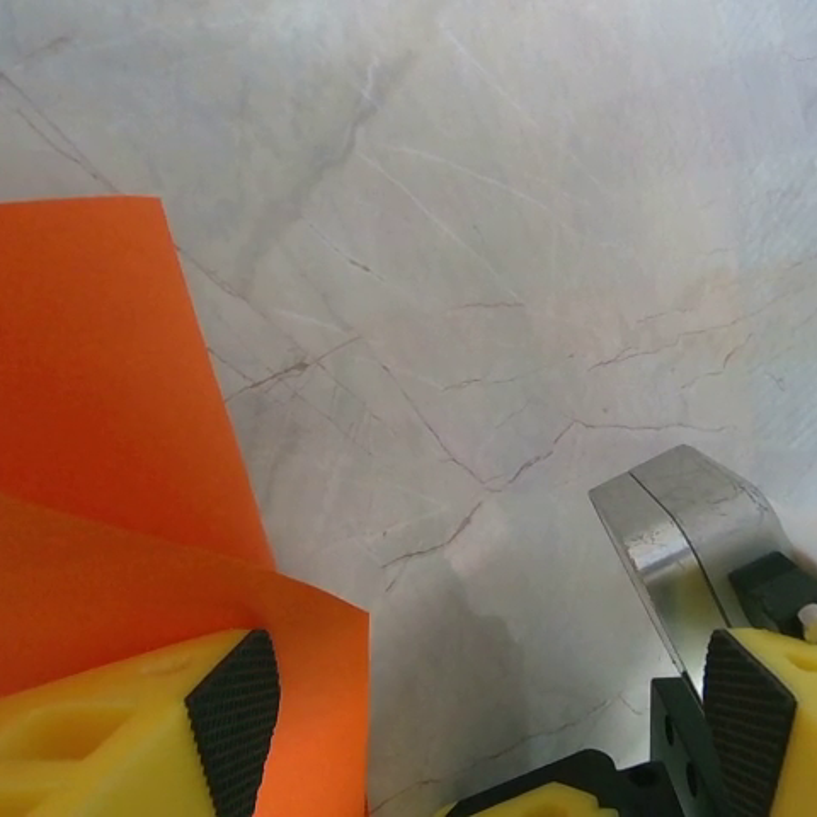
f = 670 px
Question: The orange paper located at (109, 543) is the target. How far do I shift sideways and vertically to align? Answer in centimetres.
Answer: 4.7 cm to the left and 2.2 cm up to line up with the orange paper located at (109, 543).

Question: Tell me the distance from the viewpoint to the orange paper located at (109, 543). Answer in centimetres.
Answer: About 8.2 cm from the camera.

